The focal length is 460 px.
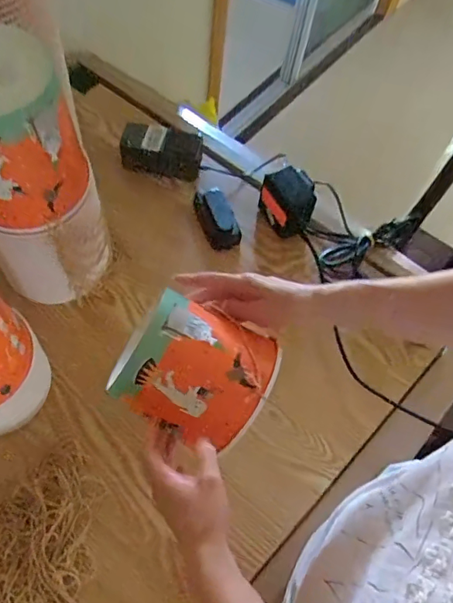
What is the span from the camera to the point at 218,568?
0.352 m

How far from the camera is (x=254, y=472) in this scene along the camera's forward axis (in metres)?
0.572

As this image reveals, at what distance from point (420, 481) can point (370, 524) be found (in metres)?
0.064

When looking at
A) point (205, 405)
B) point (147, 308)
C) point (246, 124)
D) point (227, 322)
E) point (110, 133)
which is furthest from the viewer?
point (246, 124)

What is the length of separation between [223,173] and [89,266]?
0.977ft

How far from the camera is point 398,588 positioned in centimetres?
28.5

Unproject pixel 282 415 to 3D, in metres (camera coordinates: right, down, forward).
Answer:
(0.075, 0.156, 0.617)

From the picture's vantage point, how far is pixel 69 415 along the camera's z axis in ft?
1.924

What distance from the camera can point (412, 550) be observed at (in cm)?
30.2

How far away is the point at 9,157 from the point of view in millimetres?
476

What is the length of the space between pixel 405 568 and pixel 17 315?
1.606 ft

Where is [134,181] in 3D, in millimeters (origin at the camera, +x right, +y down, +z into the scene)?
(-152, -186, 779)

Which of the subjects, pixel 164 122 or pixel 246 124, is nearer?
pixel 164 122

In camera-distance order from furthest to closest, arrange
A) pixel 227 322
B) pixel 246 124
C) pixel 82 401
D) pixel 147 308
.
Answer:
pixel 246 124, pixel 147 308, pixel 82 401, pixel 227 322

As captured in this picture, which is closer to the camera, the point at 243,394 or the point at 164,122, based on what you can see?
the point at 243,394

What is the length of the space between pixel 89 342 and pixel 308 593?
436 millimetres

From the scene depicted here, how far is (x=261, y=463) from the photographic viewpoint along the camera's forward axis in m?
0.579

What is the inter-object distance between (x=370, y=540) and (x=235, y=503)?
21.6 cm

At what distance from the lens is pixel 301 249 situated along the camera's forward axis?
0.760 meters

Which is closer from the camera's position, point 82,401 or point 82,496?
point 82,496

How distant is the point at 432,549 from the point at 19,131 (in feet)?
1.631

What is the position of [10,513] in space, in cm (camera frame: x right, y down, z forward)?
(-25.9, 25.4, 48.7)

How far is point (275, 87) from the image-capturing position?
191.8 centimetres
